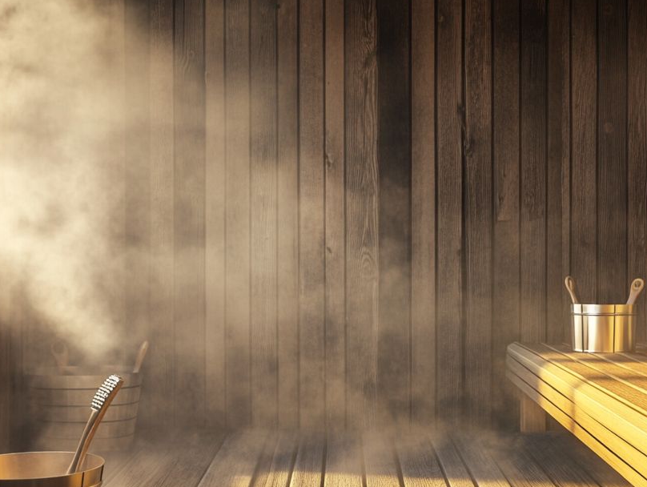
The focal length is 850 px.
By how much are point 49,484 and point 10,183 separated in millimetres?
1562

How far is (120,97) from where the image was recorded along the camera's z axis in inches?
125

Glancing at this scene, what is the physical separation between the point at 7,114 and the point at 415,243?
1.50 meters

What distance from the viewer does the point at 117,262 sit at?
3196mm

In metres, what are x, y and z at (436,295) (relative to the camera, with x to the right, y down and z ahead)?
(0.42, 0.19, 3.15)

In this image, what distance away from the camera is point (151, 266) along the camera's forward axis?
10.5ft

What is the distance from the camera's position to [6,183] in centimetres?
291

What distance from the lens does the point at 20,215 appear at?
9.80 feet

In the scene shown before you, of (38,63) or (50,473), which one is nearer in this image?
(50,473)

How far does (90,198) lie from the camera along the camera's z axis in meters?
3.18

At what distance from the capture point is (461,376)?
10.4ft

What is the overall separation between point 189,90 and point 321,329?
102cm

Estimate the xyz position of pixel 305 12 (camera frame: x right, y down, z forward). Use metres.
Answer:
(-0.07, -0.87, 3.17)

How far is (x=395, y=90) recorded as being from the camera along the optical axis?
3.16 m

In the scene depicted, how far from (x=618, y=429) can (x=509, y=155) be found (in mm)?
1637

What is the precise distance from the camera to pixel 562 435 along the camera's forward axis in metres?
3.02

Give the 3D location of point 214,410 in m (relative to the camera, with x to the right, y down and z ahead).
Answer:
(-0.41, 0.62, 3.18)

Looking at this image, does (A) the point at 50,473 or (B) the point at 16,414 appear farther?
(B) the point at 16,414

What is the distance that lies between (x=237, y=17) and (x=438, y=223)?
108 centimetres

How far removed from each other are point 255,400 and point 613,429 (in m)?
1.71

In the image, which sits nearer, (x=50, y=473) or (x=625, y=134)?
(x=50, y=473)
